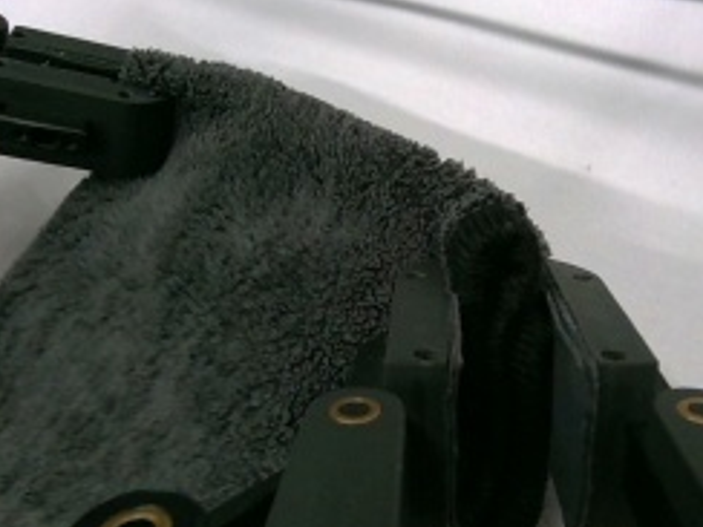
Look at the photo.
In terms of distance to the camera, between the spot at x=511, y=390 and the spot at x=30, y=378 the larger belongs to the spot at x=30, y=378.
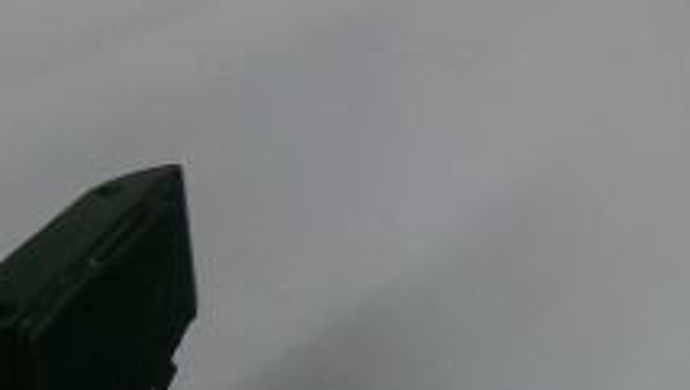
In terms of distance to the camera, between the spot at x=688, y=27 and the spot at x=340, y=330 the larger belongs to the spot at x=688, y=27.
